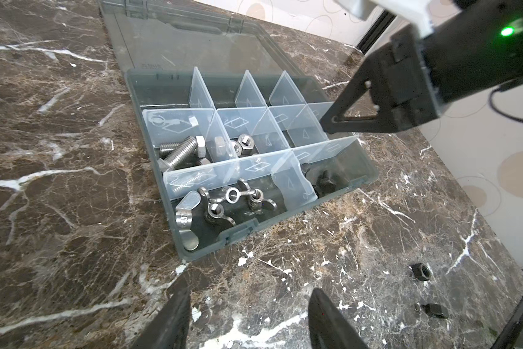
Is the dark hex nut @ x=421, y=272 less than 30 inches from the gripper's fingertips?
A. Yes
B. No
A
